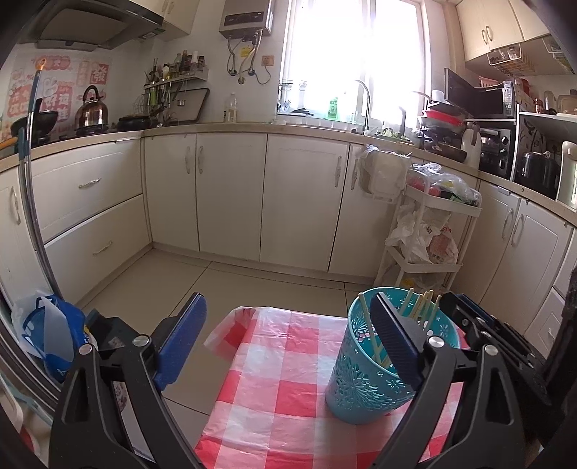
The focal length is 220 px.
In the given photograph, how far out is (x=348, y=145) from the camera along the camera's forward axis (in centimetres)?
90.2

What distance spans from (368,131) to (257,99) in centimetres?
78.0

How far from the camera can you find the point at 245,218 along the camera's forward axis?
1121mm

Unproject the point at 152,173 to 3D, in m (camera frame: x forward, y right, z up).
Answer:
(1.079, -0.779, 0.353)

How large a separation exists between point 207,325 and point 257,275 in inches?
17.30

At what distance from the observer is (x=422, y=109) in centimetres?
121.6

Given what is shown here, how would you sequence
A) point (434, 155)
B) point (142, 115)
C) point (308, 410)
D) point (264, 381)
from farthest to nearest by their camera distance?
point (142, 115), point (434, 155), point (264, 381), point (308, 410)

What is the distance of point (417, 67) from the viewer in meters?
1.121

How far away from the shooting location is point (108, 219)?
86.7cm

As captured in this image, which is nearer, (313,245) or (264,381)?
(264,381)

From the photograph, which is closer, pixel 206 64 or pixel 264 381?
pixel 264 381

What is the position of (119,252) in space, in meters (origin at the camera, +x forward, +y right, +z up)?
(0.986, -0.935, -0.102)

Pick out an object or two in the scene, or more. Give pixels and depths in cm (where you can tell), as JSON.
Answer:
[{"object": "kettle", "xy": [95, 110]}, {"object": "sink tap", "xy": [368, 109], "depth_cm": 120.2}, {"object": "kitchen cabinets", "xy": [303, 195], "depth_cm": 102.8}, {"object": "L-shaped worktop", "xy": [309, 131], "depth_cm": 90.6}, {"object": "checkered tablecloth", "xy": [289, 397], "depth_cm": 24.6}, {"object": "bright window", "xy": [353, 54]}]

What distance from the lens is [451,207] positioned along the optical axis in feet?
2.203

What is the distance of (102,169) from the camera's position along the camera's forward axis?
2.495ft

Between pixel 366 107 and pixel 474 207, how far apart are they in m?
1.001

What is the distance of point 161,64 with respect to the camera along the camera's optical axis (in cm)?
116.4

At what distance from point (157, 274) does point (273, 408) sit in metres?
1.123
